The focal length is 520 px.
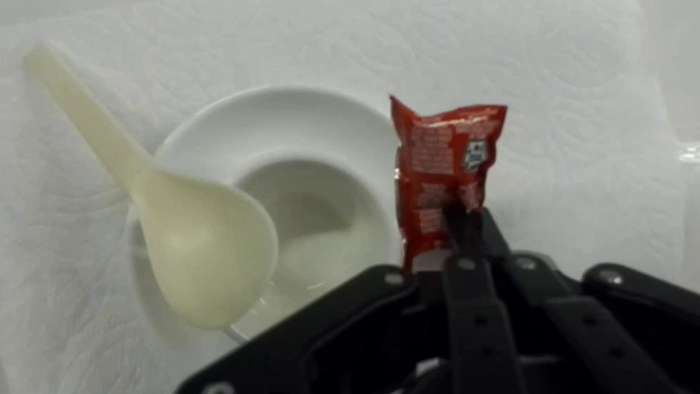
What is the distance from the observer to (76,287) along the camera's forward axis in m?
0.204

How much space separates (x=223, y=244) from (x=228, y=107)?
0.069m

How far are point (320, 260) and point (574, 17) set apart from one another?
15.4cm

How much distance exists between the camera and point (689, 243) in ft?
0.773

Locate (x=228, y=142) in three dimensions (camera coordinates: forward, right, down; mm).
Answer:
(196, -45, -20)

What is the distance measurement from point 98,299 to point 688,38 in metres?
0.278

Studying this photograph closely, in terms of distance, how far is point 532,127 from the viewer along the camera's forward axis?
223 mm

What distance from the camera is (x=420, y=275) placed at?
132 mm

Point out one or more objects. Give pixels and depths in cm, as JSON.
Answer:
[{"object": "white mug", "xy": [322, 203], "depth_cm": 20.8}, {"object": "pale spoon", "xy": [208, 245], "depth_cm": 14.3}, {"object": "ceramic plate", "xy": [229, 120], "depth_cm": 19.4}, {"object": "red sachet", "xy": [442, 164], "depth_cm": 14.8}, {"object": "paper towel", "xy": [542, 31], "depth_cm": 22.3}]

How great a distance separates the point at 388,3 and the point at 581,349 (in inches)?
6.65

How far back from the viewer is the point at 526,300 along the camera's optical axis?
113 millimetres

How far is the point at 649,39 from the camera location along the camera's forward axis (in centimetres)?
23.1

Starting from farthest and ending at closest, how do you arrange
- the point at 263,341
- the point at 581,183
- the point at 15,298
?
the point at 581,183
the point at 15,298
the point at 263,341

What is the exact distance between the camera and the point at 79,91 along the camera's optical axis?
0.202m

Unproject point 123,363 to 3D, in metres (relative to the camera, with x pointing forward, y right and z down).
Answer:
(0.205, -0.086, 0.063)

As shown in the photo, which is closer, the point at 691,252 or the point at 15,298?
the point at 15,298

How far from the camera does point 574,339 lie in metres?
0.092

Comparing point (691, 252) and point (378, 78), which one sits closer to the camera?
point (378, 78)
